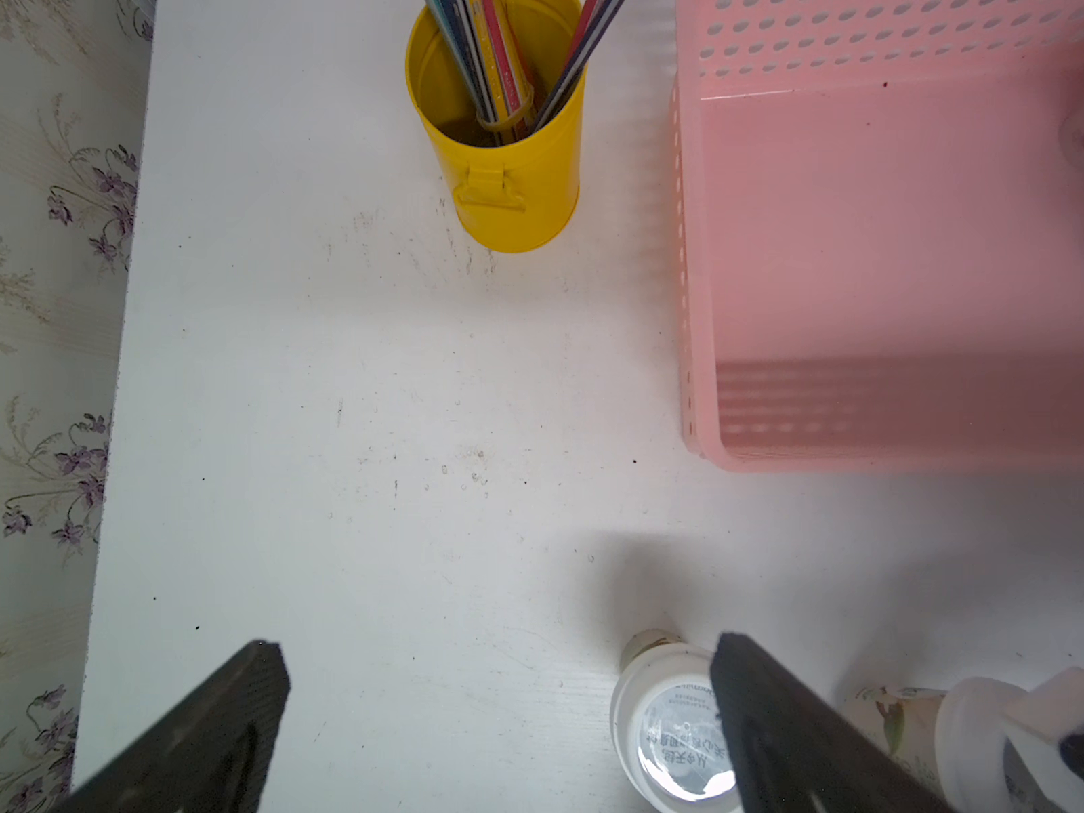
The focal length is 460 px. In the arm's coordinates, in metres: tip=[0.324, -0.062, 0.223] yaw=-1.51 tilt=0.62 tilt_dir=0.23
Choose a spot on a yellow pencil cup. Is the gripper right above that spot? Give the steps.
Yellow pencil cup: at (515, 184)
Spot straight below the gripper: (538, 528)
Offset right in the picture ≈ -0.006 m
Offset up in the picture ≈ 0.175 m
Picture right, in the arm's axes = (cos(yaw), sin(yaw)) = (cos(-1.51), sin(-1.51)) = (0.061, -0.998)
Picture up, in the arm's axes = (-sin(yaw), cos(yaw)) = (0.998, 0.061)
Move = offset right × picture right + offset up × picture up = -0.006 × (0.061, -0.998) + 0.175 × (0.998, 0.061) = (0.174, 0.017) m
New position = tip + move = (0.324, -0.062) + (0.174, 0.017) = (0.498, -0.045) m
Length of the move = √(0.174² + 0.017²) = 0.175 m
Lined up (within 0.02 m)? 0.175 ≥ 0.02, so no
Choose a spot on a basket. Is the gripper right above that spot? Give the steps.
Basket: at (903, 326)
Spot straight below the gripper: (538, 528)
Offset right in the picture ≈ 0.231 m
Offset up in the picture ≈ 0.119 m
Picture right, in the arm's axes = (cos(yaw), sin(yaw)) = (cos(-1.51), sin(-1.51)) = (0.061, -0.998)
Picture up, in the arm's axes = (-sin(yaw), cos(yaw)) = (0.998, 0.061)
Move = offset right × picture right + offset up × picture up = 0.231 × (0.061, -0.998) + 0.119 × (0.998, 0.061) = (0.133, -0.223) m
New position = tip + move = (0.324, -0.062) + (0.133, -0.223) = (0.457, -0.285) m
Length of the move = √(0.133² + (-0.223)²) = 0.260 m
Lined up (within 0.02 m)? 0.260 ≥ 0.02, so no
